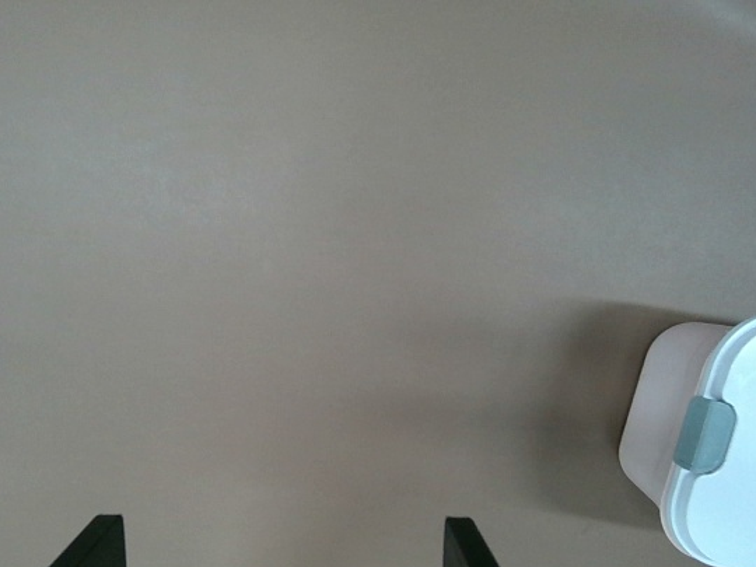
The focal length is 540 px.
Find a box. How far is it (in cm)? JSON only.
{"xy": [706, 448], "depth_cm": 46.6}
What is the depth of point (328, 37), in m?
0.559
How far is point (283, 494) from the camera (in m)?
0.646
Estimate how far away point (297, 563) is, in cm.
66.1
